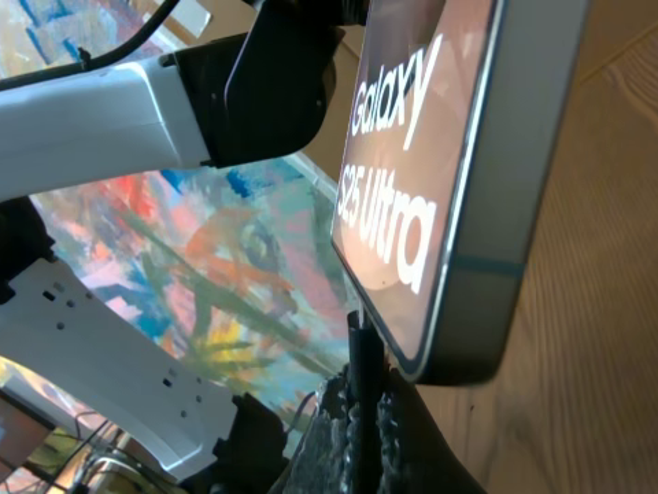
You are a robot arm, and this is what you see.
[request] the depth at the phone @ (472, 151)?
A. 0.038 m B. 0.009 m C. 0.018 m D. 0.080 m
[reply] A
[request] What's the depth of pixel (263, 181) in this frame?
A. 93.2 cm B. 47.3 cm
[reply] A
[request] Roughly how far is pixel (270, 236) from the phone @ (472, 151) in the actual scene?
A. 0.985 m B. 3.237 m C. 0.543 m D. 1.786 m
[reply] A
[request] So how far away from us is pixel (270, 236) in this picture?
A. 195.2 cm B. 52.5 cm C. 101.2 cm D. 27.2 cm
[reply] C
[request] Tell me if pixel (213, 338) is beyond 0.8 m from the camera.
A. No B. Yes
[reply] B
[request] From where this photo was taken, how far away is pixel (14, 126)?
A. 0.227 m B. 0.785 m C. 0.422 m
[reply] A
